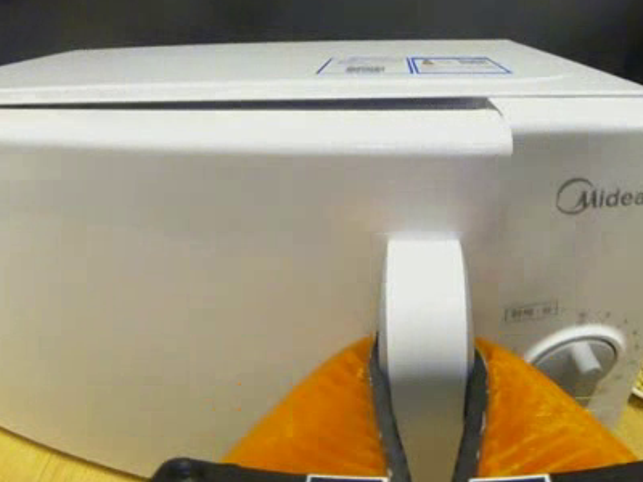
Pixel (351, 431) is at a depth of 10.7 cm.
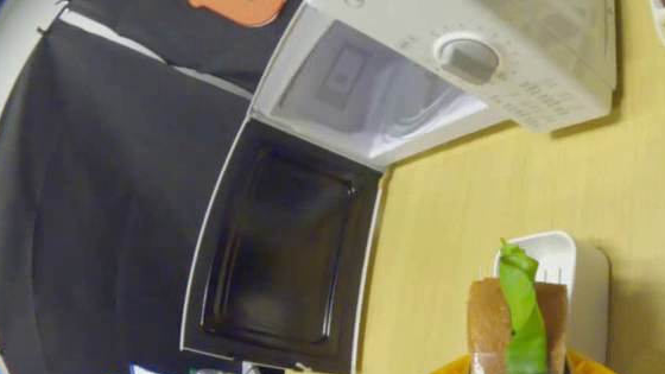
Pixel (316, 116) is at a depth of 53.9 cm.
